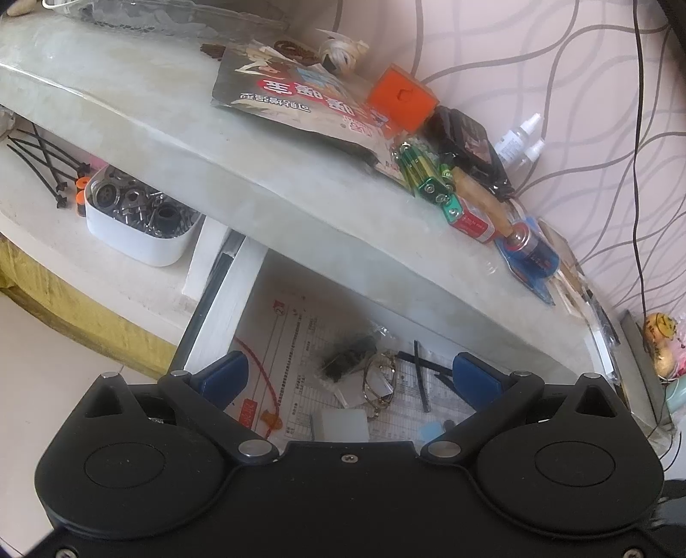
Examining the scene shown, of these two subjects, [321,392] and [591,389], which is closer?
[591,389]

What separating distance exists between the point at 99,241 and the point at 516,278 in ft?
1.22

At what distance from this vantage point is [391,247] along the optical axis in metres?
0.17

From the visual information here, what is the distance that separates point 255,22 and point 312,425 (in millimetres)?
355

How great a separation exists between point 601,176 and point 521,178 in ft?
0.65

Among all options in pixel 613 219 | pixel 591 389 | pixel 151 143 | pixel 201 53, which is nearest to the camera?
pixel 591 389

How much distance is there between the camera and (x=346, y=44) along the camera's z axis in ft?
1.07

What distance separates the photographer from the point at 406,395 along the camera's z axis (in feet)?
0.98

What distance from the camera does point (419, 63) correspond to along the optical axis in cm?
40.5

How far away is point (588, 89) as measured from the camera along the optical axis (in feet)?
1.22

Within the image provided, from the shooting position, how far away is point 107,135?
0.12 meters

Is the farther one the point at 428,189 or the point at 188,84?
the point at 428,189

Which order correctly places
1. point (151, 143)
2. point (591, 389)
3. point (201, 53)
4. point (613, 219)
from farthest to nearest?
1. point (613, 219)
2. point (201, 53)
3. point (151, 143)
4. point (591, 389)

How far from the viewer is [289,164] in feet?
0.52

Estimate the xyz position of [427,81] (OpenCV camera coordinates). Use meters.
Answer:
(0.126, -0.310, 0.423)

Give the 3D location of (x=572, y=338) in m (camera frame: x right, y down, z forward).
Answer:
(0.233, 0.062, 0.269)

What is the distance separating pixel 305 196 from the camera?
151 mm

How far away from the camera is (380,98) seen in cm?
32.8

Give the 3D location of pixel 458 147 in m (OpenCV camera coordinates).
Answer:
(0.126, -0.151, 0.329)

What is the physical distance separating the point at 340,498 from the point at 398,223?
160 millimetres

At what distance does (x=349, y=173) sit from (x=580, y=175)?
562 millimetres

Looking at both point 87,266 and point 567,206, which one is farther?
point 567,206

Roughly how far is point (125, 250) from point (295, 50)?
0.947 ft
